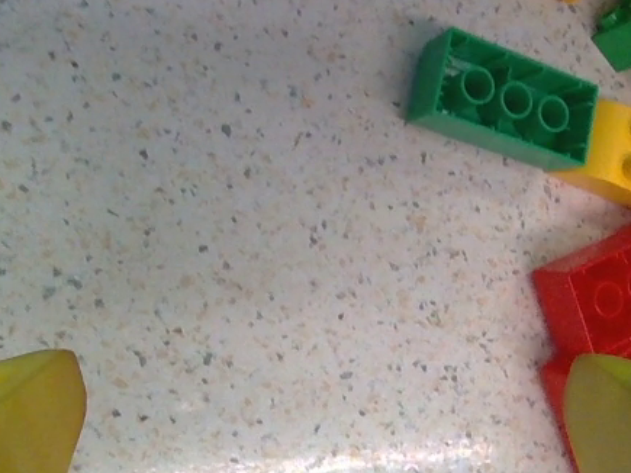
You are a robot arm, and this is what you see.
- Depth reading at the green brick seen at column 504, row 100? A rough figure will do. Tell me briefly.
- About 21 centimeters.
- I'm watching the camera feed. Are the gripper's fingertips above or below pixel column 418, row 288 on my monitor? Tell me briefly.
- The gripper's fingertips appear below pixel column 418, row 288 in the shot.
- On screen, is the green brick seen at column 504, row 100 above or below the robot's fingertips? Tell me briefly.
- In the picture, the green brick seen at column 504, row 100 is above the robot's fingertips.
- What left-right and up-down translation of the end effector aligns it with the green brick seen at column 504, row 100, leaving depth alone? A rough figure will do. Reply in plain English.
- 7 centimeters to the right and 0 centimeters up, then it's aligned.
